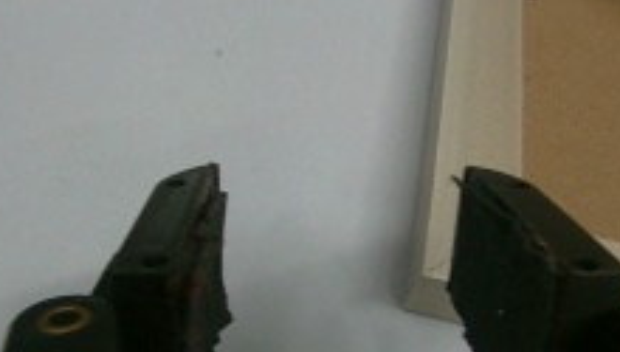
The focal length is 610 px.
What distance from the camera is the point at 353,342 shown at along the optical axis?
0.472ft

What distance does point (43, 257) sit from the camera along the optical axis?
0.478 ft

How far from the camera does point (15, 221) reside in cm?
15.0

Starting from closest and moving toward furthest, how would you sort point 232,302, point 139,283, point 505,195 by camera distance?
point 139,283 → point 505,195 → point 232,302

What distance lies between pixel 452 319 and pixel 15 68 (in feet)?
0.473

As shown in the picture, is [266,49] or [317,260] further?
[266,49]

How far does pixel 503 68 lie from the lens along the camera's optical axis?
18.0cm

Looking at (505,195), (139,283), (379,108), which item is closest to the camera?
(139,283)

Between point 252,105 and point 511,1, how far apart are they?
3.56 inches

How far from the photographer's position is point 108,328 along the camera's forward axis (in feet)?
0.218

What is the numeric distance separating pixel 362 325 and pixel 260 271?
0.028 metres

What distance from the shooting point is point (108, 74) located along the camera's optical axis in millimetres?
184

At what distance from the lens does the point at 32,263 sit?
0.144m

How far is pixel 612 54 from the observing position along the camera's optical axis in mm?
209

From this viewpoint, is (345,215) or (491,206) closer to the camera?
(491,206)

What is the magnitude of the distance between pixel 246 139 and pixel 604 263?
117 mm

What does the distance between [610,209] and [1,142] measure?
0.168 m

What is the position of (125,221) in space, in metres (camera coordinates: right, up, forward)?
(-0.048, -0.012, 0.155)

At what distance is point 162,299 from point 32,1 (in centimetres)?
16.4

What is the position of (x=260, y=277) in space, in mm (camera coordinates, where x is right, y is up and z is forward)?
(-12, -25, 151)

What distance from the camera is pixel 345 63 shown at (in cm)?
20.1

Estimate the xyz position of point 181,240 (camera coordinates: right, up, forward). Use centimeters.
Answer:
(-1.7, -0.9, 7.9)

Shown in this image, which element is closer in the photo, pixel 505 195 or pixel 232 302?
pixel 505 195
